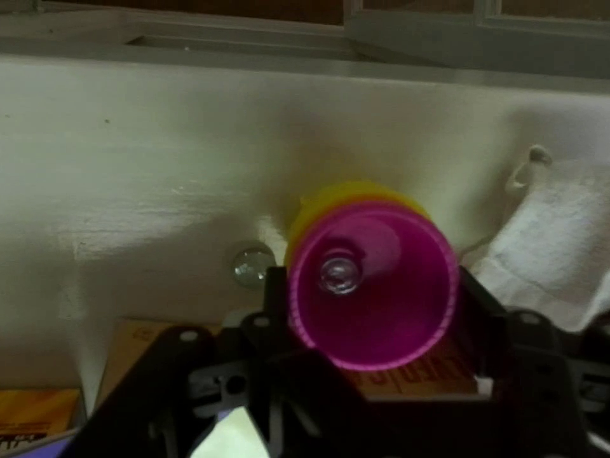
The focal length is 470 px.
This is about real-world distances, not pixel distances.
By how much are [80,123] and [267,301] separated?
0.097 meters

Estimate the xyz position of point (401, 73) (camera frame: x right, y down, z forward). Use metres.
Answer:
(0.038, -0.062, 0.187)

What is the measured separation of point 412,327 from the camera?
160 millimetres

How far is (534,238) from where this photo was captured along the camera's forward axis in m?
0.188

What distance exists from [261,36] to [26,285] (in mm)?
999

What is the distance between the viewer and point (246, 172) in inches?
7.26

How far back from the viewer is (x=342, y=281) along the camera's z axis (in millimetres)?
173

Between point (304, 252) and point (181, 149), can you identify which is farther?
point (181, 149)

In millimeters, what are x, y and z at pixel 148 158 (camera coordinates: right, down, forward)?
(-60, -27, 175)

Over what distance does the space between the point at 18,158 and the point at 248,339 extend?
0.117 m

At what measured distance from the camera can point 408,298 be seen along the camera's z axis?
0.545 feet

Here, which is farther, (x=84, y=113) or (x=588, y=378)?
(x=84, y=113)

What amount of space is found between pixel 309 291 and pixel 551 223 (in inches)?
3.85

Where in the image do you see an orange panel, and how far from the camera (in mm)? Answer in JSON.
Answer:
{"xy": [9, 409], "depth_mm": 199}

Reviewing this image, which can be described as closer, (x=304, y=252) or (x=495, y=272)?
(x=304, y=252)

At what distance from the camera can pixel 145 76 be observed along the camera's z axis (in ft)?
0.530

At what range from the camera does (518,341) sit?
11.6 centimetres

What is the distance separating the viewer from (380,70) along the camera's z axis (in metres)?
0.187
